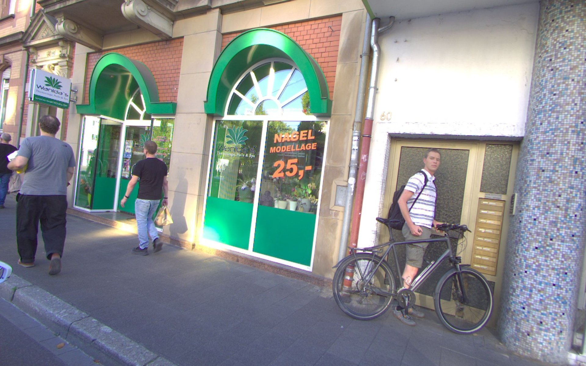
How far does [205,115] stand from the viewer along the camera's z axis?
545cm

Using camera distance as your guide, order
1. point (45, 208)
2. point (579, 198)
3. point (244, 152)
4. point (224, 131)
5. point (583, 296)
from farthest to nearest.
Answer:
1. point (224, 131)
2. point (244, 152)
3. point (45, 208)
4. point (583, 296)
5. point (579, 198)

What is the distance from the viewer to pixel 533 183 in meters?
3.08

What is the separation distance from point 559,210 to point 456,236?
1.11 m

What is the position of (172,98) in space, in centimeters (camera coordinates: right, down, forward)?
(-242, -178, 597)

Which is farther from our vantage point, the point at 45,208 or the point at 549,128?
the point at 45,208

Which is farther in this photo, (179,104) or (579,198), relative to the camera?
(179,104)

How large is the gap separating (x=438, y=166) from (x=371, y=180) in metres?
0.91

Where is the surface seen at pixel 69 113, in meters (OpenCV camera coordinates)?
(-5.75, -1.90, 7.69)

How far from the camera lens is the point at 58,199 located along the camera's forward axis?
370cm

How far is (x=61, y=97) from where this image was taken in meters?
7.28

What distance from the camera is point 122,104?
7.48m

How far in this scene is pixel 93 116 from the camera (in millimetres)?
7265

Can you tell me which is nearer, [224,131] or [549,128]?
[549,128]

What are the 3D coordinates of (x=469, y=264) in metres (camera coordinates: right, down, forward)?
(2.21, 0.89, 3.81)

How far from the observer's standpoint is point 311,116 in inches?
182

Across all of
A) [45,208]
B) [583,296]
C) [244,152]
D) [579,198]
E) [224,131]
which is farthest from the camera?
[224,131]

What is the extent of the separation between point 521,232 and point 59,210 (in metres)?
5.31

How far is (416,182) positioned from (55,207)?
439cm

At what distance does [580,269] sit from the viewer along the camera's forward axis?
2.96 m

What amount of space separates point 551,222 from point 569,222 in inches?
5.4

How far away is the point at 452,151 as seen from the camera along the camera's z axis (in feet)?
12.9

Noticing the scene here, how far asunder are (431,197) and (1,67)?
14306 mm
